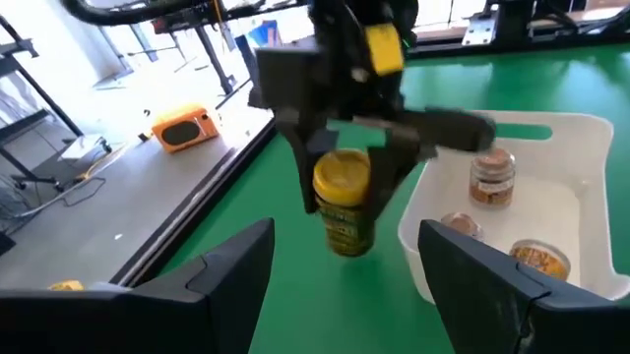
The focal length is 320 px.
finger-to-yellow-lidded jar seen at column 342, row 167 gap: 138 mm
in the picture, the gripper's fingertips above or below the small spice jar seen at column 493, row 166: below
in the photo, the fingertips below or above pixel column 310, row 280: above
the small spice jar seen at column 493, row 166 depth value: 304 mm
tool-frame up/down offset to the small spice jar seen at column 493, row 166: down: 36 mm
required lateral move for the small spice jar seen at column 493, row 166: right
